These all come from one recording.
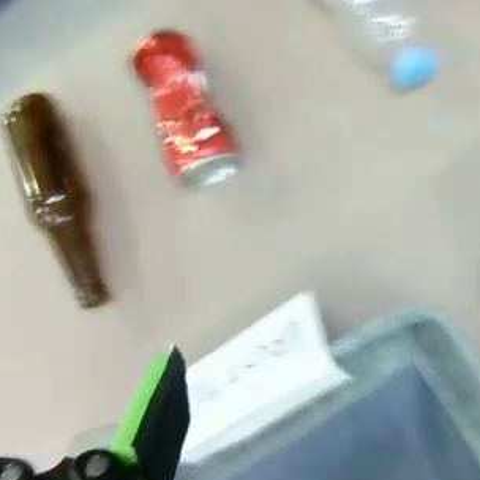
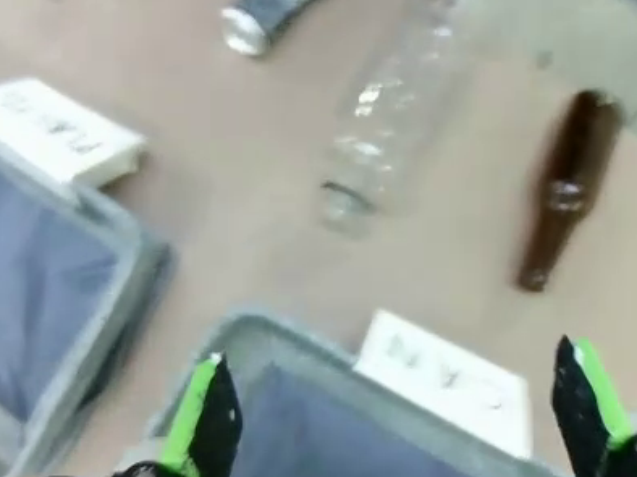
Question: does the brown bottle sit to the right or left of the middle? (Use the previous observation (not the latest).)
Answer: left

